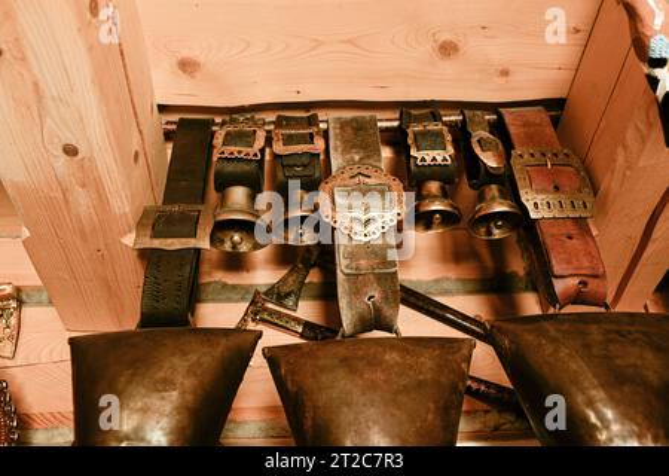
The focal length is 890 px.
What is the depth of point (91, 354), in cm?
114.7
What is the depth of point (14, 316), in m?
1.50
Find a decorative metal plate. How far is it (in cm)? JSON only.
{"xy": [362, 201], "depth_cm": 129.5}
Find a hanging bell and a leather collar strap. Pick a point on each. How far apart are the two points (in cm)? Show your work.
Hanging bell: pixel (372, 390), depth ≈ 110.3 cm
Leather collar strap: pixel (363, 226), depth ≈ 128.2 cm
Offset in the image plane ≈ 20.6 cm
Depth offset = 128.2 − 110.3 = 17.9 cm
Straight-line distance = √(offset in the image plane² + depth offset²) = √(20.6² + 17.9²) = 27.3 cm
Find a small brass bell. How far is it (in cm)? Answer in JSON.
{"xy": [237, 222], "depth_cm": 133.9}
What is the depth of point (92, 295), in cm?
145.2
